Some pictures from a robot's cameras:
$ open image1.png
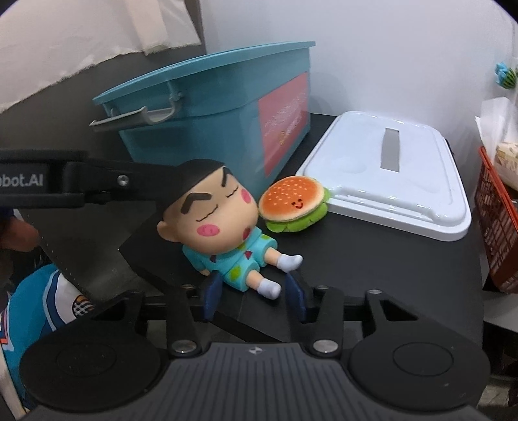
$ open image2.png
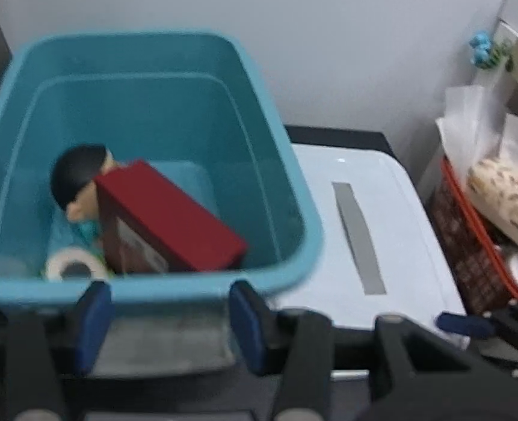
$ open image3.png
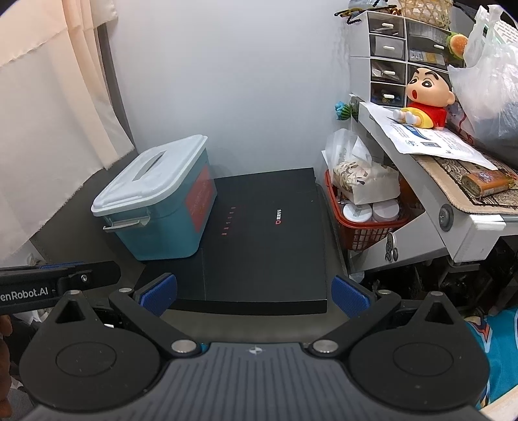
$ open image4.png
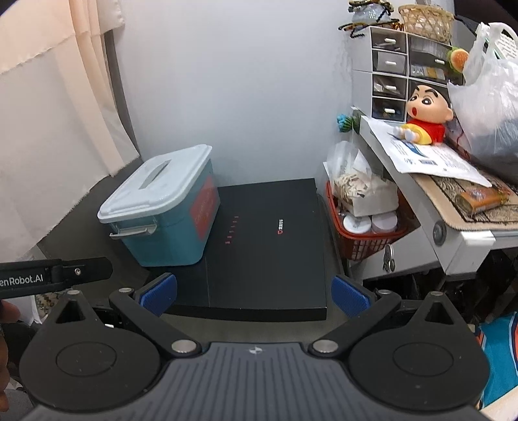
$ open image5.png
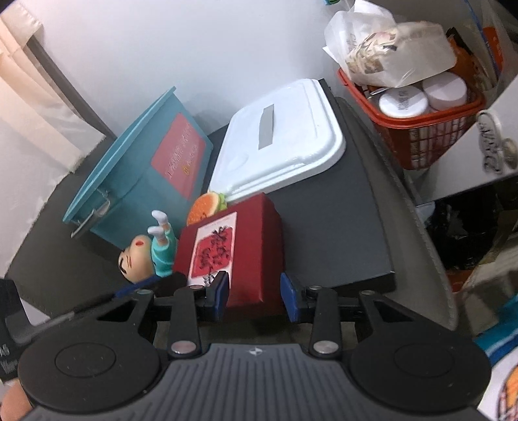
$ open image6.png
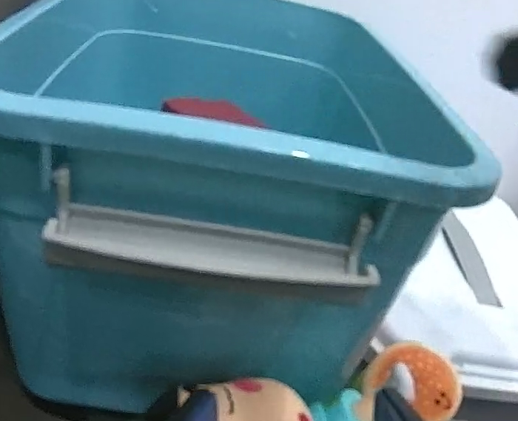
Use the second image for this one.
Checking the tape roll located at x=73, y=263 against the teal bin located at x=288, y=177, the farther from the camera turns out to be the tape roll.
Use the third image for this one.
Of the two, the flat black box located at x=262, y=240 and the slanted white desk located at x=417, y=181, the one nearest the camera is the slanted white desk.
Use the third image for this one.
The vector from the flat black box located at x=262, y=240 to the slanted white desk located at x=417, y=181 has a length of 12 in.
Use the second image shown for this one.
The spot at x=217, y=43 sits 15 in from the camera.
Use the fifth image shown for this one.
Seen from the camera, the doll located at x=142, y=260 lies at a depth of 11 in.
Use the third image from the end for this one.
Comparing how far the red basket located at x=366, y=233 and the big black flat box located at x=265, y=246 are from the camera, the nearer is the red basket.
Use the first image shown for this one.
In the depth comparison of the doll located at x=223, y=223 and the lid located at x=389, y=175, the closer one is the doll.
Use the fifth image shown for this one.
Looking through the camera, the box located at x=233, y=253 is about 8 in away.
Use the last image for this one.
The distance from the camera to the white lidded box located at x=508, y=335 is 13 in.
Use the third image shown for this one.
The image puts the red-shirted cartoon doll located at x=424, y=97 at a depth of 9 in.
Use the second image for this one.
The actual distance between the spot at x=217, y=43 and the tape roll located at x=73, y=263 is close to 9 in.
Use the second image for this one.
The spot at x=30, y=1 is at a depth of 15 in.
